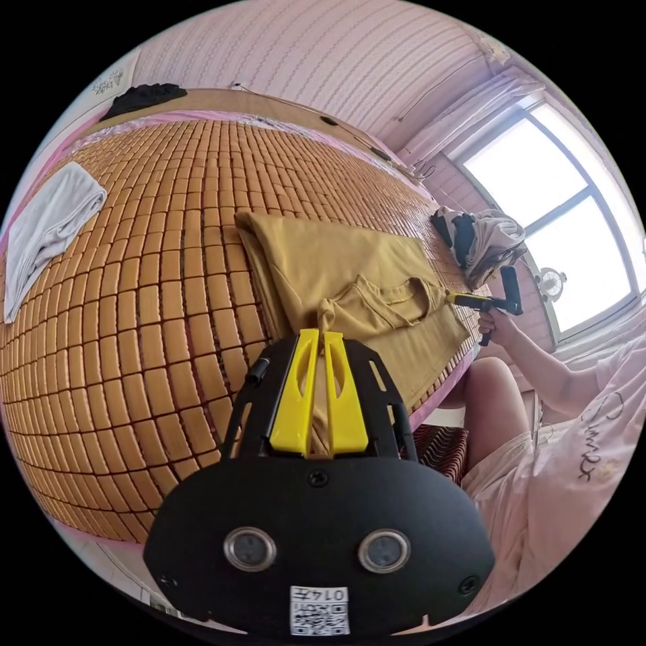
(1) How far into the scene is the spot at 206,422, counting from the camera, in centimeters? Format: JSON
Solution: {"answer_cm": 14.7}
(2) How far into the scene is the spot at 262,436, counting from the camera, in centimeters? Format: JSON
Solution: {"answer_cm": 6.1}
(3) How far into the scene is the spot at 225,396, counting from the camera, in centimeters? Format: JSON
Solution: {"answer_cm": 16.6}
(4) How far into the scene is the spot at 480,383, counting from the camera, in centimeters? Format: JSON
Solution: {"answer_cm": 46.9}
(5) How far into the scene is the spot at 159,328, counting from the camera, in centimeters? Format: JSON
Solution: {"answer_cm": 14.9}
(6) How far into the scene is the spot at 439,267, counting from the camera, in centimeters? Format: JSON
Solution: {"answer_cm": 57.1}
